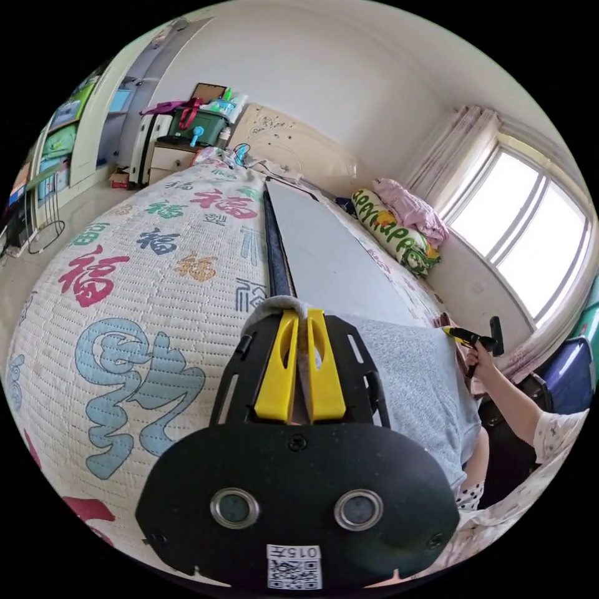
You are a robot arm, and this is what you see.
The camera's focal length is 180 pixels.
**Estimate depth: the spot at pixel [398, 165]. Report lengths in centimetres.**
179.1 centimetres

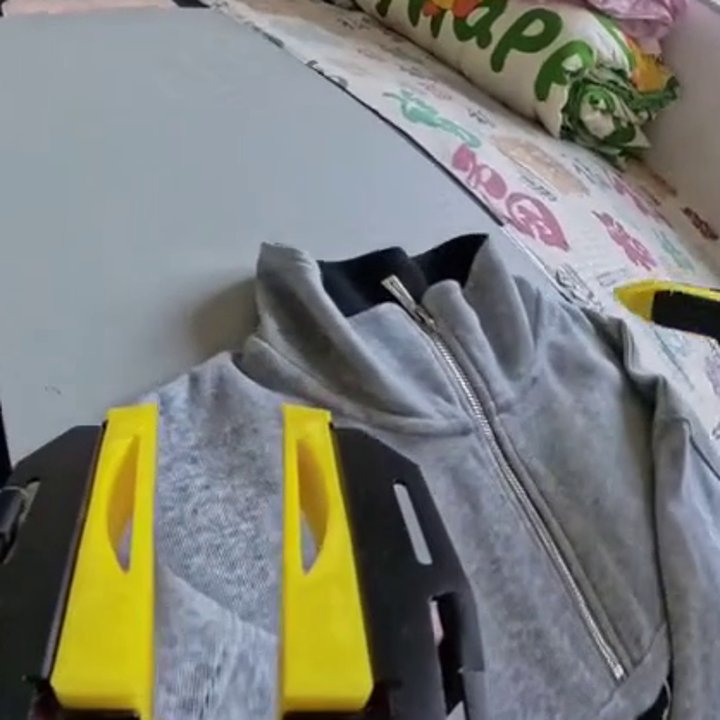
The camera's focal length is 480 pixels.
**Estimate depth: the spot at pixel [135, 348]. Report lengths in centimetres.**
25.8 centimetres

